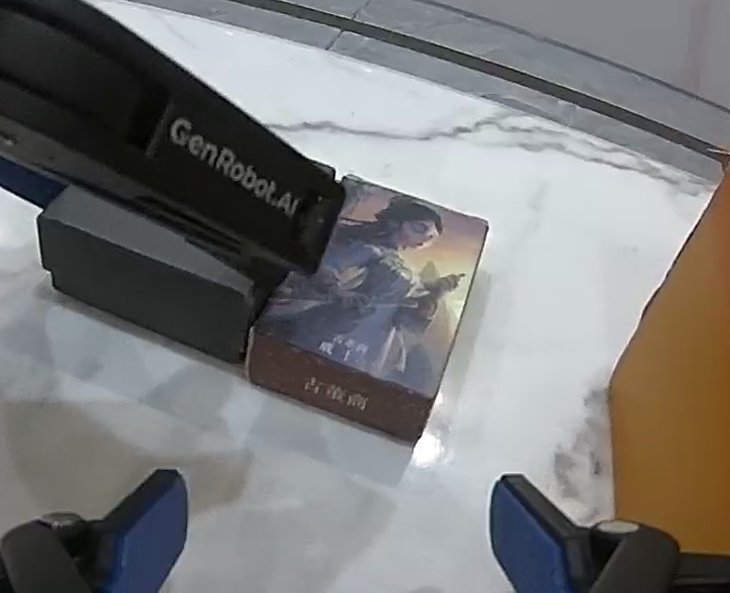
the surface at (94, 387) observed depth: 22.4 centimeters
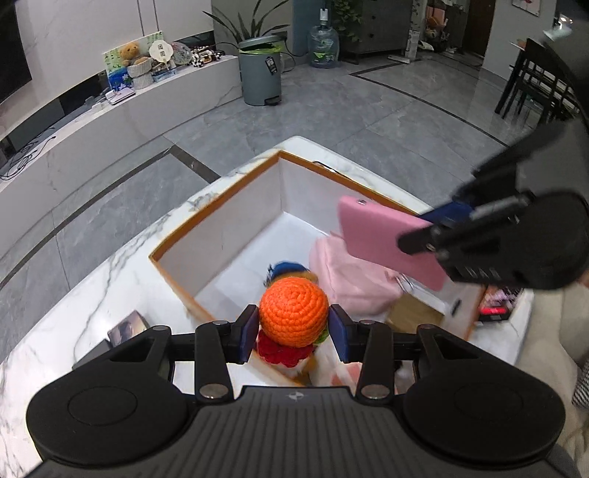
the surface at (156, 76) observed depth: 105.9 centimeters
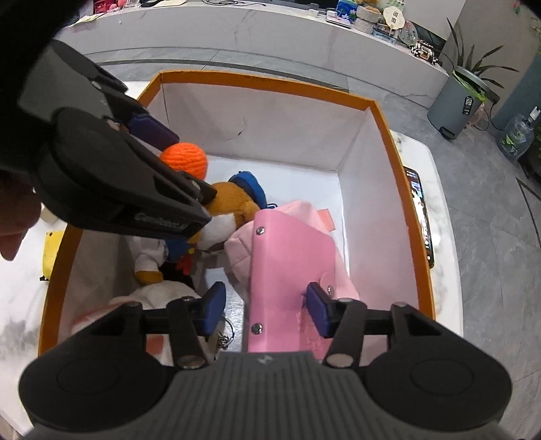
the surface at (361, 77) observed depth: 129.8 centimeters
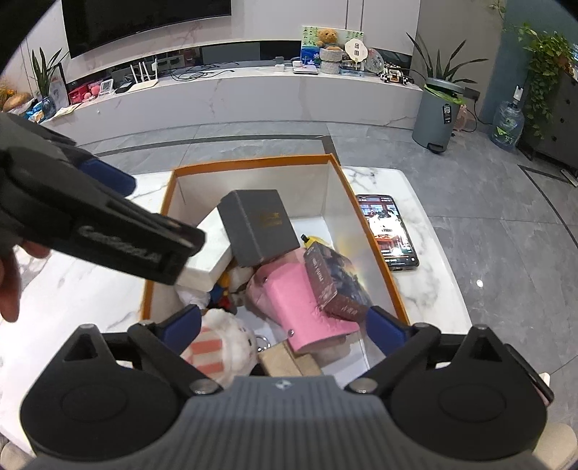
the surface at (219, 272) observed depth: 26.4 centimeters
